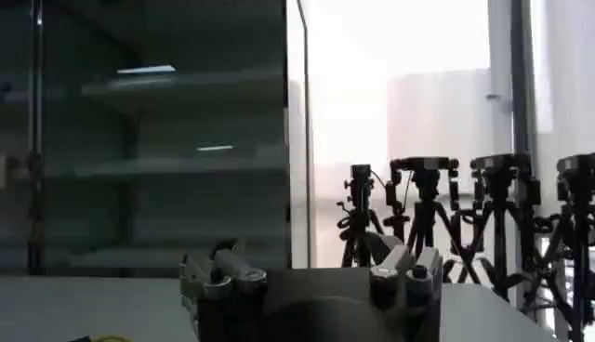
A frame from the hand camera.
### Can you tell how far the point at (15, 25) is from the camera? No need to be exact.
From the viewpoint of this photo, the point at (15, 25) is 1.18 m away.

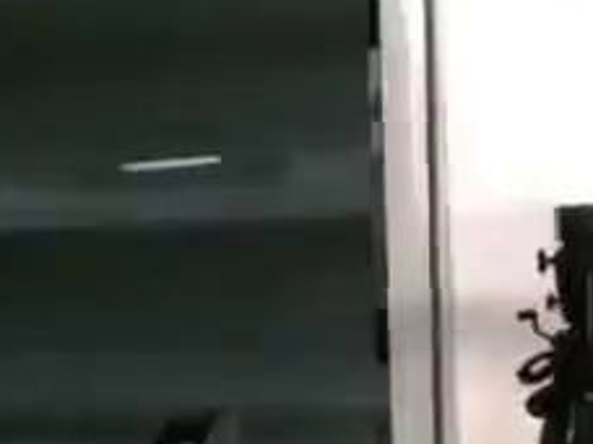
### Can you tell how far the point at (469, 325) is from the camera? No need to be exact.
From the viewpoint of this photo, the point at (469, 325) is 1.48 m away.

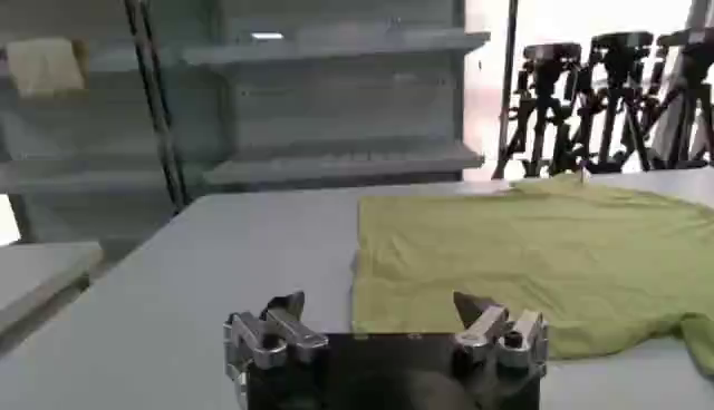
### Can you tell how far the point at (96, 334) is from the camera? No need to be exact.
From the viewpoint of this photo, the point at (96, 334) is 0.36 m away.

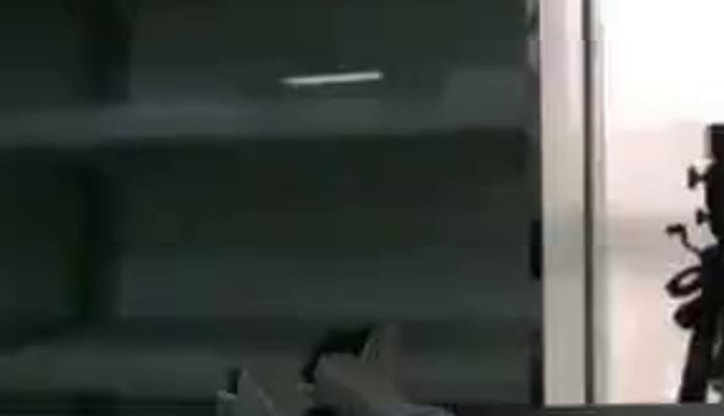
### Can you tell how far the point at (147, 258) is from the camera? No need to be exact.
From the viewpoint of this photo, the point at (147, 258) is 1.70 m away.

